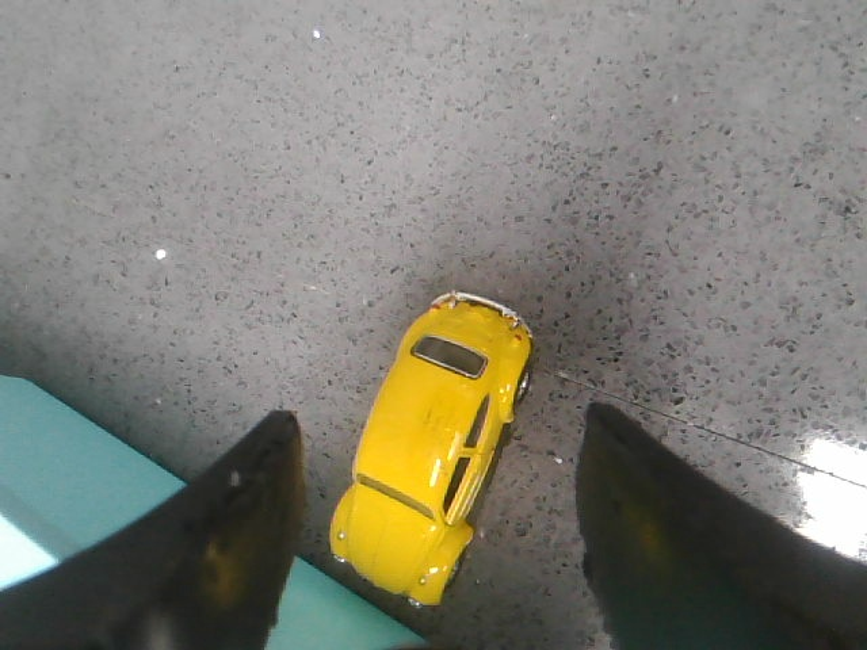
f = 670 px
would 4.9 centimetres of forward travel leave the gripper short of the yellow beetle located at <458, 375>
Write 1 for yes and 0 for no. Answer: 1
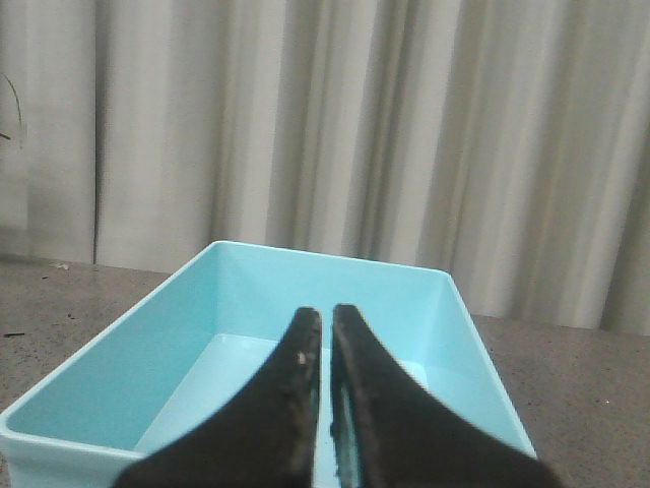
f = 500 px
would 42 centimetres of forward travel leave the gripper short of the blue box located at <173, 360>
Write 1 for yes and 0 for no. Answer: 0
